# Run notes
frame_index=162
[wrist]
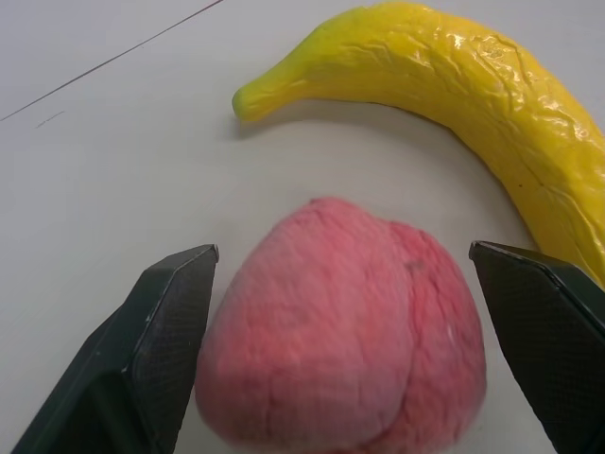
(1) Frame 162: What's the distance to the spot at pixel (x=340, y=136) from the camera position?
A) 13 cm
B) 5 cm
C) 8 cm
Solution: A) 13 cm
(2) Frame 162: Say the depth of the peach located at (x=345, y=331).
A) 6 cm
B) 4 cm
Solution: A) 6 cm
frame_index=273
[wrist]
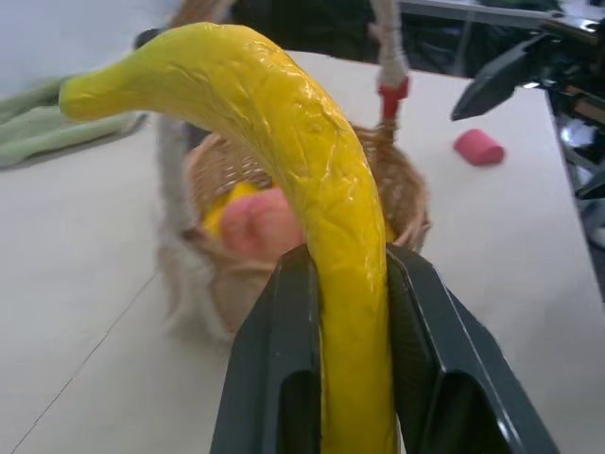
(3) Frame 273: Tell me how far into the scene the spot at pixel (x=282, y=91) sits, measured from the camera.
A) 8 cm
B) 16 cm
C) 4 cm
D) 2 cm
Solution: A) 8 cm
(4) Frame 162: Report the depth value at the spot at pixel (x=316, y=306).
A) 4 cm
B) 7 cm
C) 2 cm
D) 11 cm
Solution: B) 7 cm
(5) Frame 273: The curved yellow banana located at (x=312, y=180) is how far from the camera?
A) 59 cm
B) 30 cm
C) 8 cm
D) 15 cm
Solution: C) 8 cm
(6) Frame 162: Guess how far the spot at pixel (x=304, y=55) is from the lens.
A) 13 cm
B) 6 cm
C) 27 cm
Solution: A) 13 cm
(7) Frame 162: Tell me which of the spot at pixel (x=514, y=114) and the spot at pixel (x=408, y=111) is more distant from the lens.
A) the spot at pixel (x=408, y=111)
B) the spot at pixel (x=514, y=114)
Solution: A) the spot at pixel (x=408, y=111)
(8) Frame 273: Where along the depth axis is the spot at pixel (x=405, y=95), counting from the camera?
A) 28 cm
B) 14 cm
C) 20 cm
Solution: A) 28 cm
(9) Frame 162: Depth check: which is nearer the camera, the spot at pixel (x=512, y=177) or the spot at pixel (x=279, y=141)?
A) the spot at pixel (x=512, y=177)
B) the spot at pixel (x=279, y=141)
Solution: A) the spot at pixel (x=512, y=177)
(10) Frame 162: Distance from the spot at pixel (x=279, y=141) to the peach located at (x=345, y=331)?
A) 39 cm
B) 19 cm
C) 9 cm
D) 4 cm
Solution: C) 9 cm
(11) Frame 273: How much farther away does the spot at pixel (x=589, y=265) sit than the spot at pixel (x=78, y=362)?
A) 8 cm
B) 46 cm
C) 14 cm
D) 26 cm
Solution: A) 8 cm
